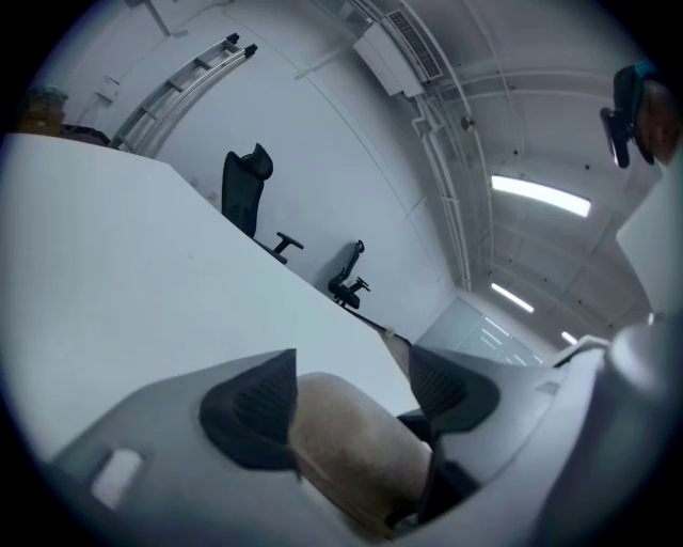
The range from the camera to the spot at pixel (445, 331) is 13.7 feet.
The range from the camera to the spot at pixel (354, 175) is 6.3 feet.
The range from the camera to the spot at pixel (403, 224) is 8.5 feet.
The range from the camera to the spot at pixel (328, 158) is 5.6 feet.
